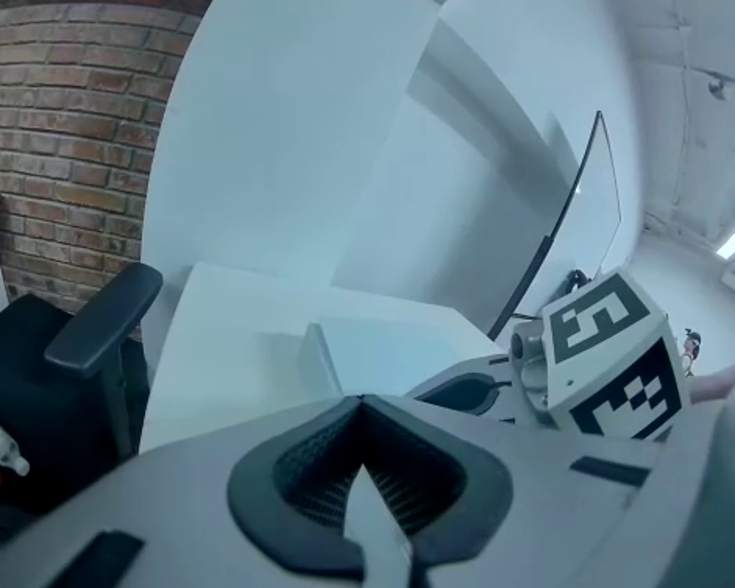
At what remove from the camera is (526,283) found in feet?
2.60

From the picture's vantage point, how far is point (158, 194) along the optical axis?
311mm

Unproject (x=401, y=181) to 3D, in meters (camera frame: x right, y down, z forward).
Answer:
(0.113, -0.361, 0.708)

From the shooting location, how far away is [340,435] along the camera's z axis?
0.09m

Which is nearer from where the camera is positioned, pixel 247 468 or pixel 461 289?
pixel 247 468

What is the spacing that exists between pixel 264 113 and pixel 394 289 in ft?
2.41

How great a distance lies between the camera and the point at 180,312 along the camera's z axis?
0.882 feet

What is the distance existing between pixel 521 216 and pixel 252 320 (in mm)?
1297

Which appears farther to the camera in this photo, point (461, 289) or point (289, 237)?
point (461, 289)

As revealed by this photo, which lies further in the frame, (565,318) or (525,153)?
(525,153)

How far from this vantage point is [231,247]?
16.52 inches

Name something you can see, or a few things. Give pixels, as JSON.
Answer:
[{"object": "brick wall", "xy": [25, 125]}]

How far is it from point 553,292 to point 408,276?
75.8 centimetres

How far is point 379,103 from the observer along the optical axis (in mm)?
395

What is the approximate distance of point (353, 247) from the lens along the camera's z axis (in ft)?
2.49

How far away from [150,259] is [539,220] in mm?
1660

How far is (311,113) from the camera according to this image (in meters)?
0.36

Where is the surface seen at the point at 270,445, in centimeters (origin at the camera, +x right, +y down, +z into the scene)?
(-3.0, 4.9, 6.5)
